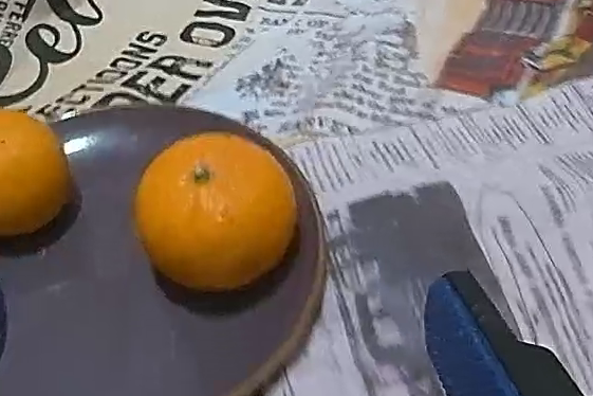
| the small orange at column 216, row 200 distance to camera (mm) | 253 |
| the small orange at column 216, row 200 physical width (mm) | 66 |
| depth to the round purple plate at column 115, row 358 (mm) | 255 |
| estimated 3D distance, the round purple plate at column 115, row 358 to the small orange at column 216, row 200 (mm) | 78 |
